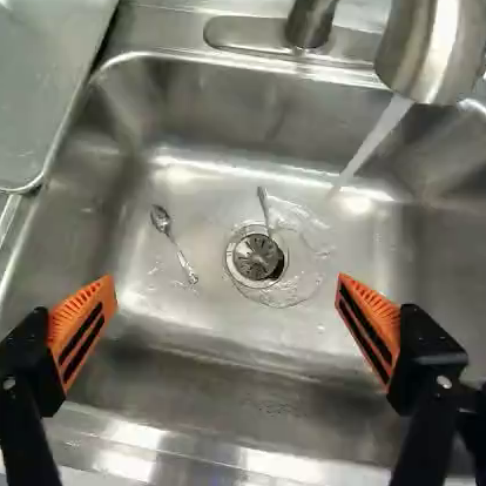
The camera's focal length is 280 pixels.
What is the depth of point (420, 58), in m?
0.14
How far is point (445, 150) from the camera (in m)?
0.38
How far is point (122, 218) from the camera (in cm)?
48.7
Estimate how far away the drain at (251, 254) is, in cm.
48.8
